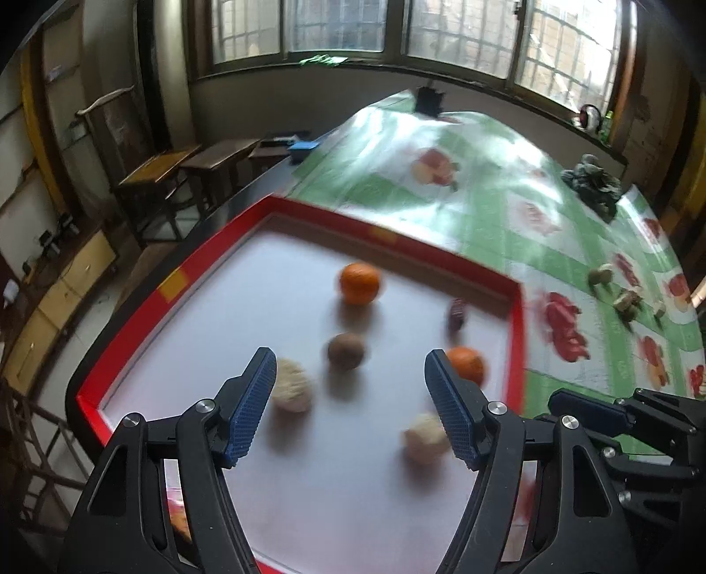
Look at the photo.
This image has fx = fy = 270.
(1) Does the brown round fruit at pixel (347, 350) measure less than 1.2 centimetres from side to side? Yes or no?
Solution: no
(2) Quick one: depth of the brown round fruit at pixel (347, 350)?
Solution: Close to 15.9 centimetres.
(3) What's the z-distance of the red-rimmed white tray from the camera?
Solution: Roughly 18.4 centimetres from the viewpoint.
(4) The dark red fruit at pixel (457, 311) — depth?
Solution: Estimated at 19.5 centimetres.
